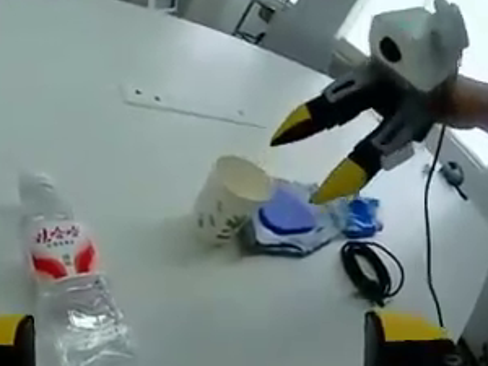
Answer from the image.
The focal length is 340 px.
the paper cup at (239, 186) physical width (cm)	5.7
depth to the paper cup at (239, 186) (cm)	33.2
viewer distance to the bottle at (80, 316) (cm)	20.2
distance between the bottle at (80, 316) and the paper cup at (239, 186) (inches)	7.6
